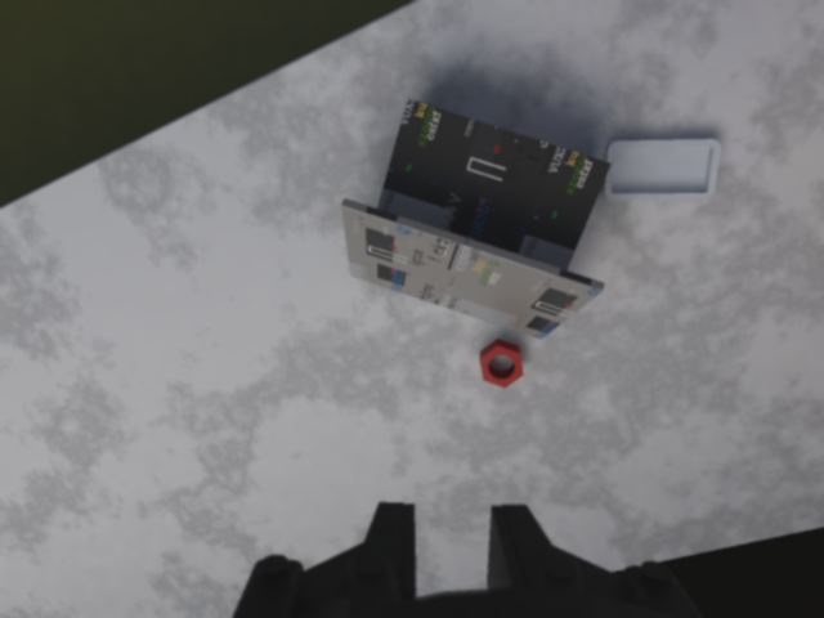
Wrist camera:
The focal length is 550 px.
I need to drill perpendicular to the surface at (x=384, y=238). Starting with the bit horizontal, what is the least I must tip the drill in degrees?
36 deg

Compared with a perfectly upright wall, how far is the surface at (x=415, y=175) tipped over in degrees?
90 deg

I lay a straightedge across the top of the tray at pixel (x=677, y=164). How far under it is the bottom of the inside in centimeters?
0.8cm

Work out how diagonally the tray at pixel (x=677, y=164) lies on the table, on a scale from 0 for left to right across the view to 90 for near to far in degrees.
1 deg

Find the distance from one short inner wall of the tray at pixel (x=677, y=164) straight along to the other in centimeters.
6.4cm

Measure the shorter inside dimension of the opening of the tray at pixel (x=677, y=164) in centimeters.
3.1cm

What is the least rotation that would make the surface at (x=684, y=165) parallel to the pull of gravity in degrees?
90 deg

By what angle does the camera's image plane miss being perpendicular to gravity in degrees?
20 deg

